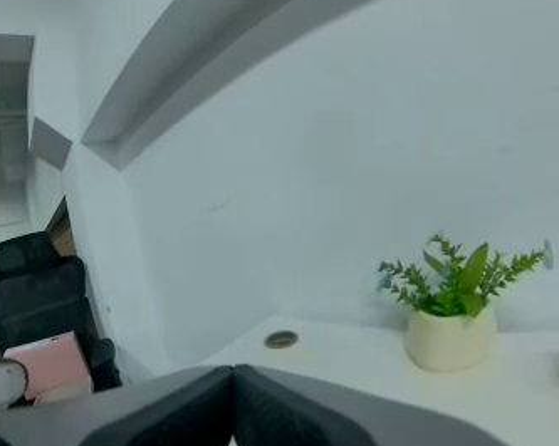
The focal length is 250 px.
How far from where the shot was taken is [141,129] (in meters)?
0.815

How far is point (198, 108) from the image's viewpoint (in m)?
0.632

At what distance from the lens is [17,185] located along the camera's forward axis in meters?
3.324

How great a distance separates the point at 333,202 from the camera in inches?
18.88

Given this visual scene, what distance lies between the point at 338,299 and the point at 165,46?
0.724 m

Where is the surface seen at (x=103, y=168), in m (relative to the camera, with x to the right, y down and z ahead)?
(-0.741, -0.247, 0.905)

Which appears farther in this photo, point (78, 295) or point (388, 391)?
point (78, 295)

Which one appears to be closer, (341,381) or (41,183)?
(341,381)

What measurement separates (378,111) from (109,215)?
1011mm

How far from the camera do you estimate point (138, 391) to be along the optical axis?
2.61 inches

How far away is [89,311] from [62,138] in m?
0.784

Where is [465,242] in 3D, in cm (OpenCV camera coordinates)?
(29.3, 2.6, 36.3)

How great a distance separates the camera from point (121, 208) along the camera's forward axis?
37.15 inches

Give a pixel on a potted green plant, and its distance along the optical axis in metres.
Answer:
[454, 300], 0.293 metres

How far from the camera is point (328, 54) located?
430 millimetres

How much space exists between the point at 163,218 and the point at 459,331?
0.839 m

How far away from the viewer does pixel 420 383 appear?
278 mm
